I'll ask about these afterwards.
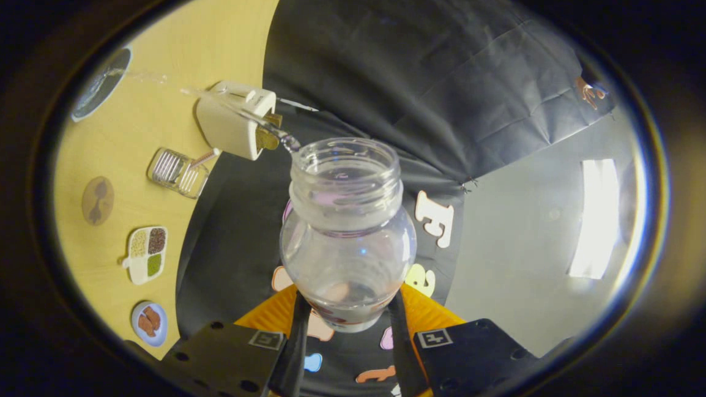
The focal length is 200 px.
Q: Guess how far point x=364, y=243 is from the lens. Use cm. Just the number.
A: 7.4
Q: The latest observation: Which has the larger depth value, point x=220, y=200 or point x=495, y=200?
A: point x=495, y=200
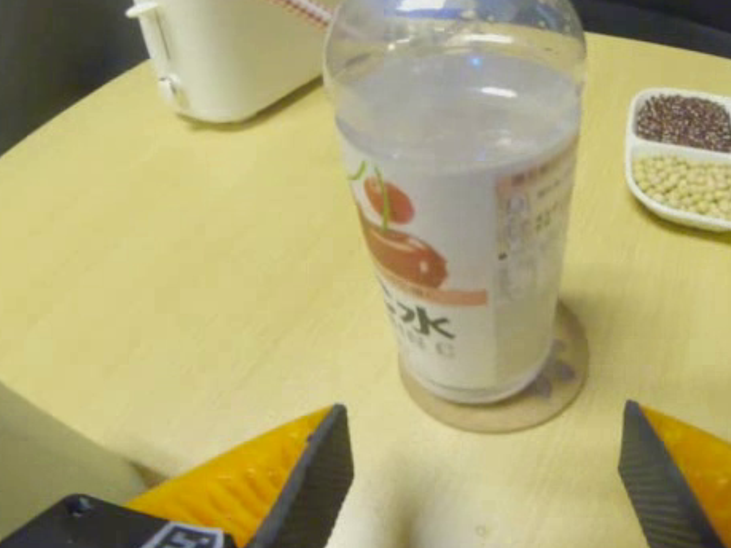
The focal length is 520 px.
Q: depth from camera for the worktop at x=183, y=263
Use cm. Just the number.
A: 32.0
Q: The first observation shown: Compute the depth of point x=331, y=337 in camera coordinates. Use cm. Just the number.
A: 61.1
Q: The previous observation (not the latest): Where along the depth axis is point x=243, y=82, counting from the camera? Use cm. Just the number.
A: 44.5
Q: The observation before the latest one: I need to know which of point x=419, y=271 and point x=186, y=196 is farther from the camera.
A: point x=419, y=271
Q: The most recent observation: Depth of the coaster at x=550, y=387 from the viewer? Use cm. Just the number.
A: 20.2
